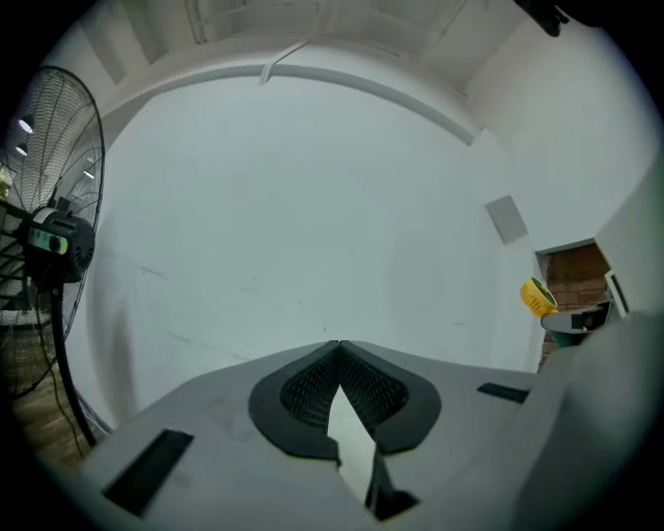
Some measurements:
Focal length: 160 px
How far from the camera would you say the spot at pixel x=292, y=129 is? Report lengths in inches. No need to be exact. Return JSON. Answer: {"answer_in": 17}
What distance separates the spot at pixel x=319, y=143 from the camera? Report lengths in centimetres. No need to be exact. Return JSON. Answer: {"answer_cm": 43}
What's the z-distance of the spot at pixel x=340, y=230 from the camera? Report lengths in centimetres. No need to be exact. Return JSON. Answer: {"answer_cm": 40}
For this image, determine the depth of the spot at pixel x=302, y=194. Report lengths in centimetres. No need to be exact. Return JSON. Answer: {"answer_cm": 39}
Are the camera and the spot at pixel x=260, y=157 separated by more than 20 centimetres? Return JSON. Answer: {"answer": true}
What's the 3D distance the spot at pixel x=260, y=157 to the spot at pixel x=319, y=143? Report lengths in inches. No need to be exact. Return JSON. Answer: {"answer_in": 7}
